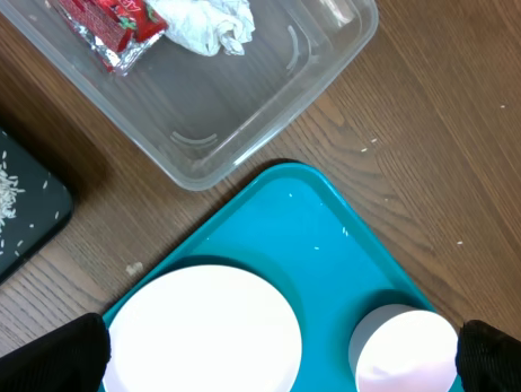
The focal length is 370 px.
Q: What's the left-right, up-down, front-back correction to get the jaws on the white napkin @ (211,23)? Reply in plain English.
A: The gripper-frame move from the fingertips to the white napkin @ (211,23) is 56 millimeters to the left, 74 millimeters up and 240 millimeters forward.
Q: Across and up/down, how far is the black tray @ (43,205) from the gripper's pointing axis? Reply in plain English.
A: In the gripper frame, pointing the fingers straight at the black tray @ (43,205) calls for a shift of 198 millimeters to the left and 59 millimeters down.
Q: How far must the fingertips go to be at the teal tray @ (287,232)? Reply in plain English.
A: Straight-line range from the fingertips to the teal tray @ (287,232): 270 millimeters.
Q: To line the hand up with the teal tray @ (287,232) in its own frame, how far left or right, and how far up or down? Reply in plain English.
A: Aligning the claw with the teal tray @ (287,232) in the end effector's frame takes 2 millimeters to the right and 112 millimeters down.
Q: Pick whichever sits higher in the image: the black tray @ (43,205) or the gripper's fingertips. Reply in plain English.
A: The black tray @ (43,205) is higher in the image.
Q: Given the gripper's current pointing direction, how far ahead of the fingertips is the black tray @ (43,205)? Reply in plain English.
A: Counting only the direction the gripper points, the black tray @ (43,205) is ahead of the jaw tips by 197 millimeters.
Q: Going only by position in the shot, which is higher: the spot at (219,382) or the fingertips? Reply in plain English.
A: The fingertips are higher in the shot.
